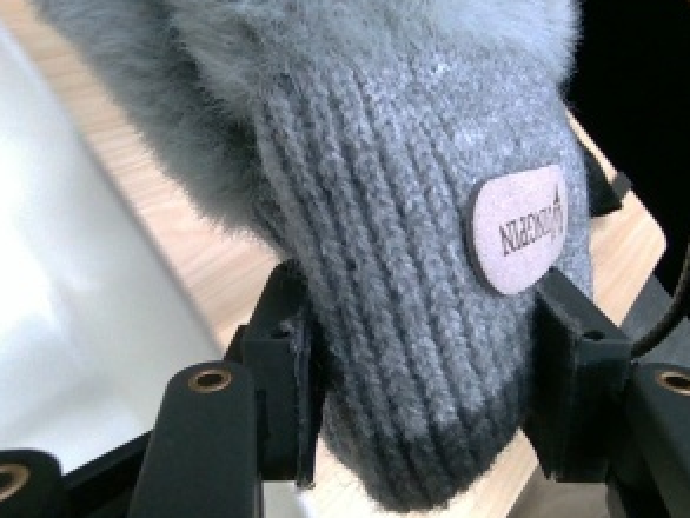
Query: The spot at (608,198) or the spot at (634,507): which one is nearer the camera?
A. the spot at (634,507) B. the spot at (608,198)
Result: A
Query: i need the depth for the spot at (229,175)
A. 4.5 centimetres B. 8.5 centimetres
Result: B
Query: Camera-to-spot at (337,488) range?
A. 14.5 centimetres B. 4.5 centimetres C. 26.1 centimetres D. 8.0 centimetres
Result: C
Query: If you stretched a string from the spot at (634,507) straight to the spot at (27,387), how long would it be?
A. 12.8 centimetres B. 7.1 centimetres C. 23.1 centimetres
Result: C
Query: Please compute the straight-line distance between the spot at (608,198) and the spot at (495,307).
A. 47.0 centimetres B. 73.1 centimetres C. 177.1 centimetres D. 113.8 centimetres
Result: A
